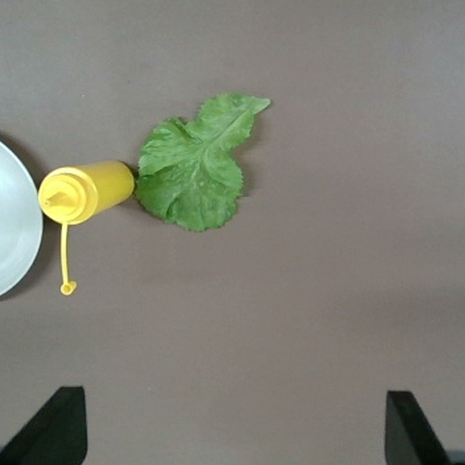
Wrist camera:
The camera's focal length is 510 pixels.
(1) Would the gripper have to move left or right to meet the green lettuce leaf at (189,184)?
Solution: left
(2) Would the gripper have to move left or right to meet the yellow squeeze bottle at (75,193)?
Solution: left
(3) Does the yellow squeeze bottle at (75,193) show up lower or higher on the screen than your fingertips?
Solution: higher
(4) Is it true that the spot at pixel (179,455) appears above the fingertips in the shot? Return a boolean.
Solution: false
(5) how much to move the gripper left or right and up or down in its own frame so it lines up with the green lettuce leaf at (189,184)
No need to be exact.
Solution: left 3 inches, up 2 inches
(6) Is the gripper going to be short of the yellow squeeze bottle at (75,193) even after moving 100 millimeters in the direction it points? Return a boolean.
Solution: true
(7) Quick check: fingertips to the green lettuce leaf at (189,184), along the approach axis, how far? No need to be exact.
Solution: 15 inches
